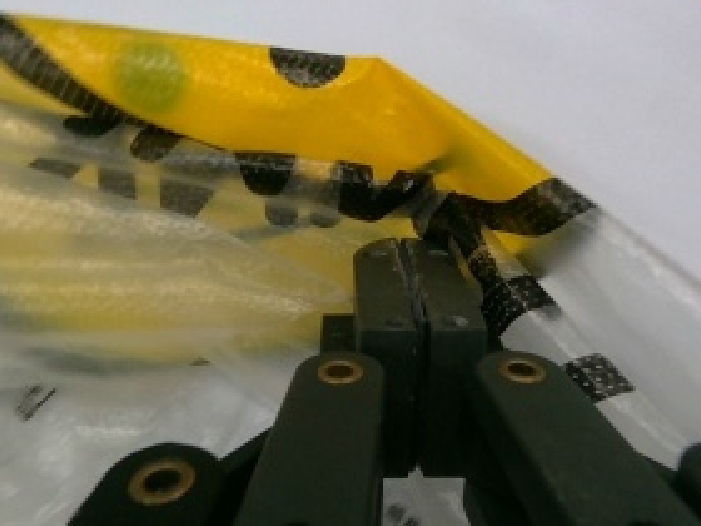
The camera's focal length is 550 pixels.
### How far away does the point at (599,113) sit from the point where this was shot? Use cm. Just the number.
12.9

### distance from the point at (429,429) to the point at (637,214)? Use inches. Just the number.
3.0

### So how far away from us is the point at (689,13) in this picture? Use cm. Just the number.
13.7

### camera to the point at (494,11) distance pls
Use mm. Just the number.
143

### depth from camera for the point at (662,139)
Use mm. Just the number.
125

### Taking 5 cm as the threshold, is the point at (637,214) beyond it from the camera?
Yes.

